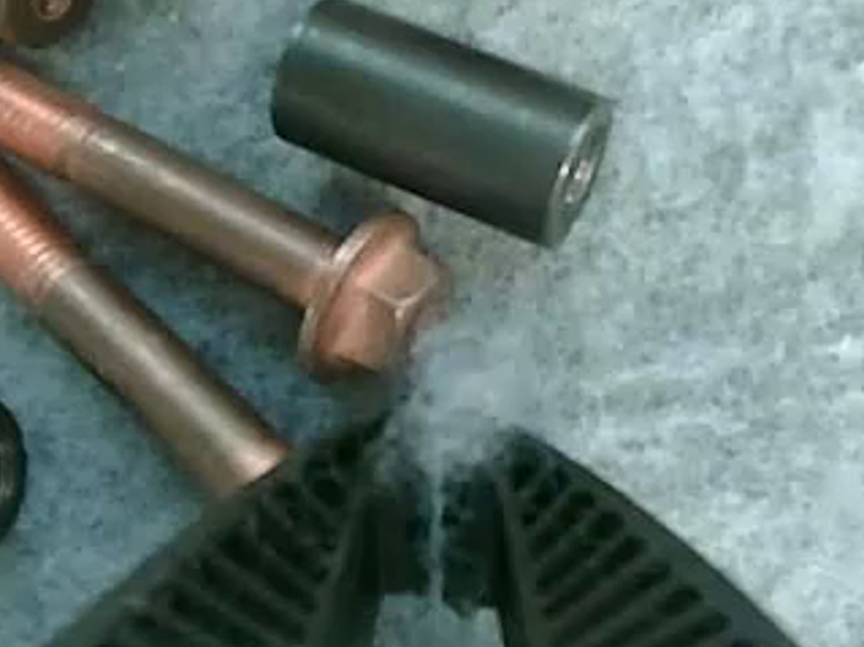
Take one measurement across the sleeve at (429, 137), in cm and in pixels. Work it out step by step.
True size: about 1.6 cm
Edges: (408, 191), (467, 45)
Size in pixels = sqrt((467 - 408)^2 + (191 - 45)^2) = 157 px
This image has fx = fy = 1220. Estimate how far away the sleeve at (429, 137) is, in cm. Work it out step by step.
Depth = focal length * true size / size in pixels = 1220 * 1.6 / 157 = 12.4 cm
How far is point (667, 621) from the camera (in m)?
0.097
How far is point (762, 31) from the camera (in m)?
0.140
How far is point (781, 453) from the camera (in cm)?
13.3
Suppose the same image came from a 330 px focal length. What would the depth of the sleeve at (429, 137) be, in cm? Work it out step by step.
Depth = focal length * true size / size in pixels = 330 * 1.6 / 157 = 3.4 cm
